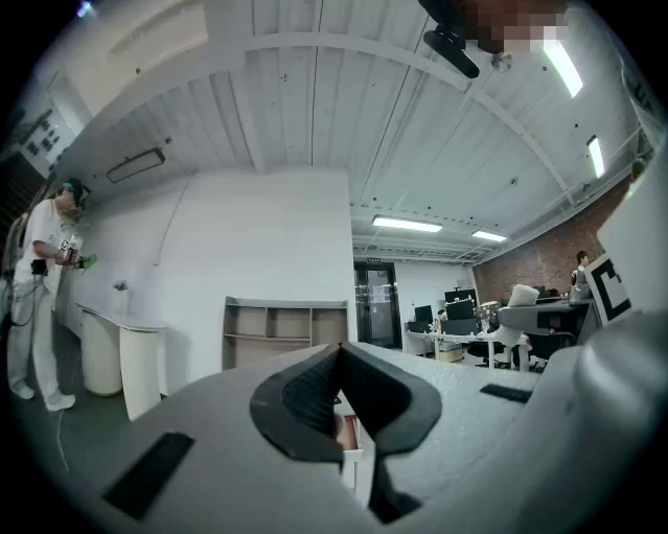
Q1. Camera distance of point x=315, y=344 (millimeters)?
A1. Its depth is about 1103 mm.

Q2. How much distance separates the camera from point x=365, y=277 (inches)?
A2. 175 in from the camera.

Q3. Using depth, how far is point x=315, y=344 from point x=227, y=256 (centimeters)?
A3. ~104 cm

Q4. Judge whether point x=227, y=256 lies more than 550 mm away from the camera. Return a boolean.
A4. True

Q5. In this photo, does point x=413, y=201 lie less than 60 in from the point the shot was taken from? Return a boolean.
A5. False

